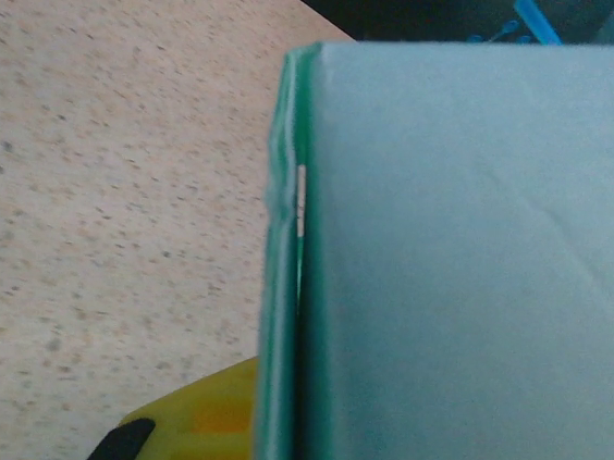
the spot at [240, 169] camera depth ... 26.2 cm
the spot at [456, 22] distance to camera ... 48.4 cm
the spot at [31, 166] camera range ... 17.3 cm
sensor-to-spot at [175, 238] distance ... 21.0 cm
